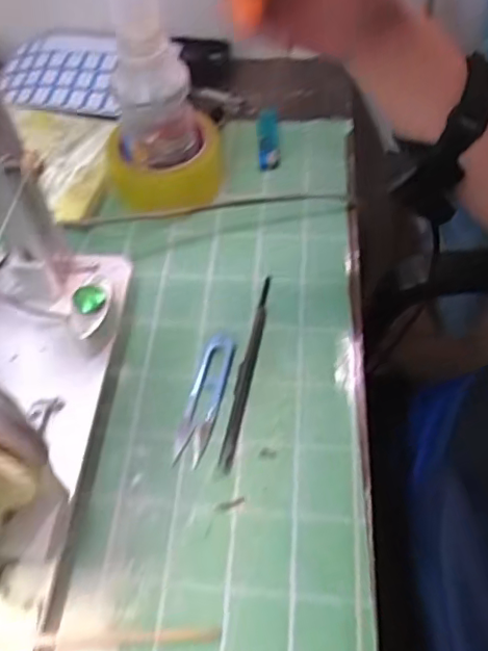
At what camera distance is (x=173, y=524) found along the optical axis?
388mm

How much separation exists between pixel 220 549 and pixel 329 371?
0.148 metres

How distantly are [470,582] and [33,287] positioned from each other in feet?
1.202

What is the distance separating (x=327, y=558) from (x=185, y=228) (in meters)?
0.290

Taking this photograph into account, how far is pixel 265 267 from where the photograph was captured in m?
0.503

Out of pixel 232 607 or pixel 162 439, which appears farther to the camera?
pixel 162 439

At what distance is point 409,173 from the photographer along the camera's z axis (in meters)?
0.419

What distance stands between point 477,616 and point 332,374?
174 millimetres

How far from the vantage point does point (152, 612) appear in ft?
1.173

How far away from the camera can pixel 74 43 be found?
0.636 m

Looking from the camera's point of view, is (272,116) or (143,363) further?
(272,116)

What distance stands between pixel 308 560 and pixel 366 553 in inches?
1.41

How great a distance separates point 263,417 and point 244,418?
0.014 meters

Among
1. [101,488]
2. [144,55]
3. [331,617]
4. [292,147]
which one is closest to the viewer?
[331,617]

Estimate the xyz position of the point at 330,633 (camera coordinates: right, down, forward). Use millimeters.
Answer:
(49, 176, 354)

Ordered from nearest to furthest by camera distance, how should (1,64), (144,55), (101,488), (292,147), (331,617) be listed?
(331,617) → (101,488) → (144,55) → (292,147) → (1,64)

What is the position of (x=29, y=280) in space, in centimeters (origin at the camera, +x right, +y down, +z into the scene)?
(-16.6, -3.5, 46.9)

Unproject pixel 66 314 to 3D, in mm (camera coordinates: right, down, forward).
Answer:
(-136, -8, 463)

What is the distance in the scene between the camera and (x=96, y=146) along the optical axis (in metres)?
0.574

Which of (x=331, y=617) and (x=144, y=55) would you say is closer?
(x=331, y=617)

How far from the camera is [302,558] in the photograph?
37.7 cm

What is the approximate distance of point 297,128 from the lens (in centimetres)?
59.6

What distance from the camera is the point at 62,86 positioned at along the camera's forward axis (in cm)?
61.5
